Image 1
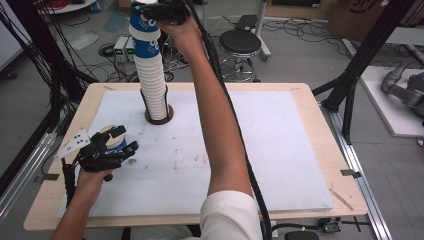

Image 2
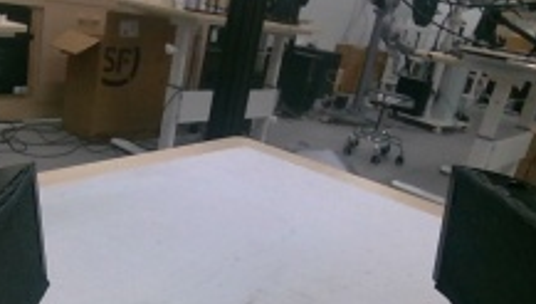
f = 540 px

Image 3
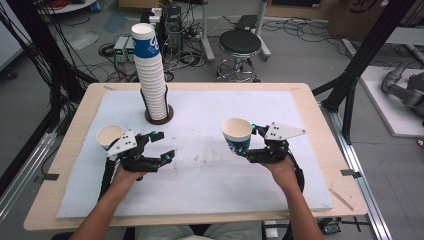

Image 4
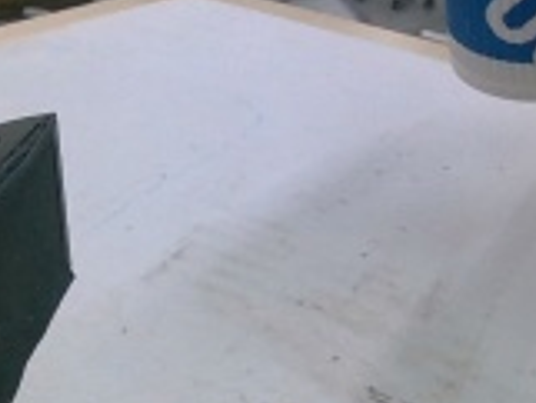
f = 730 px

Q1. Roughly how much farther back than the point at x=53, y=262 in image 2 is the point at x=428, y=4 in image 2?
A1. Around 14.4 ft.

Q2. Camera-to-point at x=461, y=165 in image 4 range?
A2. Around 1.3 ft.

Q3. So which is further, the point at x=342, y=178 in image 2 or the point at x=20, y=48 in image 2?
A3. The point at x=20, y=48 in image 2.

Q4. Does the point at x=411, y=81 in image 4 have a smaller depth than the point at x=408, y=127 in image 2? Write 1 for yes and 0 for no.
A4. 1

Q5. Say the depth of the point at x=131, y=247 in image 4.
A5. Around 1.0 ft.

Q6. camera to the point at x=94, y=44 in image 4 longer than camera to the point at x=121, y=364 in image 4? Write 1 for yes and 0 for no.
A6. 1

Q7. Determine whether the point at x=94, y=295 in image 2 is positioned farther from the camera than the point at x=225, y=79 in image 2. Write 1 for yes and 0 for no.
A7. 0

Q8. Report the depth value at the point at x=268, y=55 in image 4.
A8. Around 1.8 ft.

